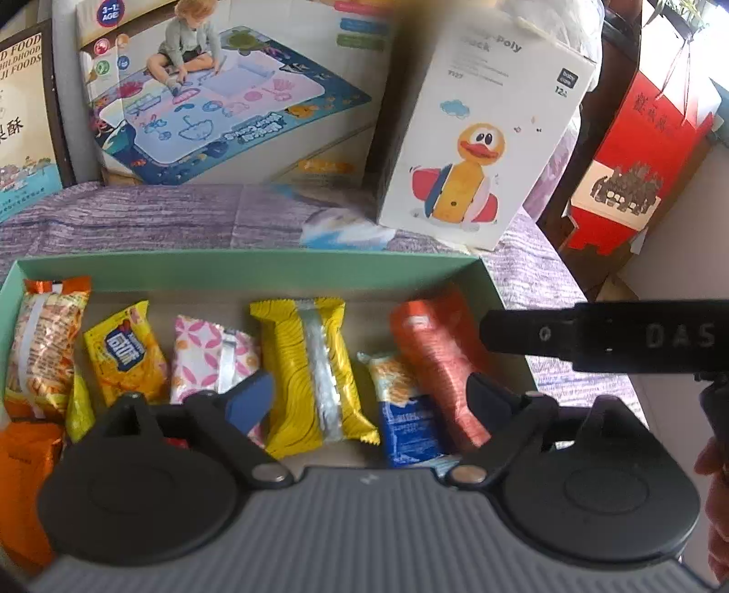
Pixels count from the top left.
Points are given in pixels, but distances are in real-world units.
Distance (point [366, 10], point [488, 145]): 6.4 inches
pixel of the play-mat box: [218, 91]
red carton pixel: [638, 160]
point [323, 201] to the yellow packet at [309, 374] dist: 8.1 inches
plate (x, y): not found
